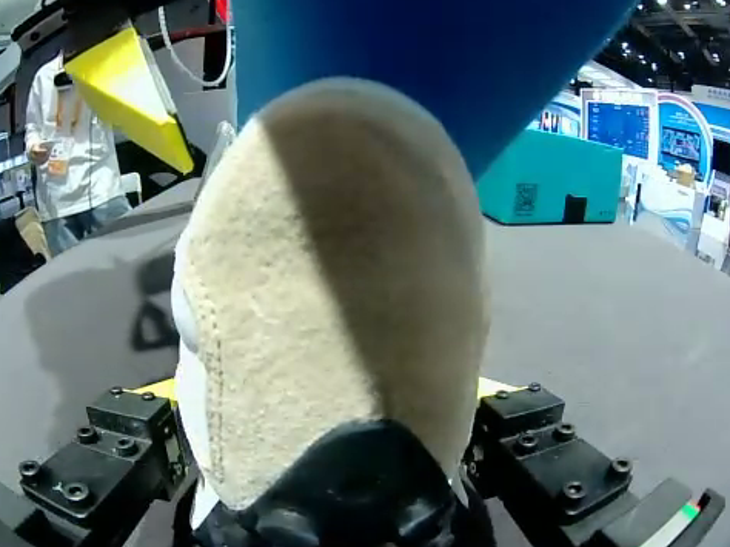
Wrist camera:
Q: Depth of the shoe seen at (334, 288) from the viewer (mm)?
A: Roughly 46 mm.
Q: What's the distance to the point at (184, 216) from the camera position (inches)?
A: Roughly 17.9 in.
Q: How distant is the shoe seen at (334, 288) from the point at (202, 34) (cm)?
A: Roughly 295.0 cm.
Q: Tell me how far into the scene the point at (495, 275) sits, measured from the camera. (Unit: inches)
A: Roughly 11.1 in.
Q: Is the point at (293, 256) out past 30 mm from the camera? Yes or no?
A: Yes.
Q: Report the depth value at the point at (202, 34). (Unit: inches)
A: Roughly 73.9 in.
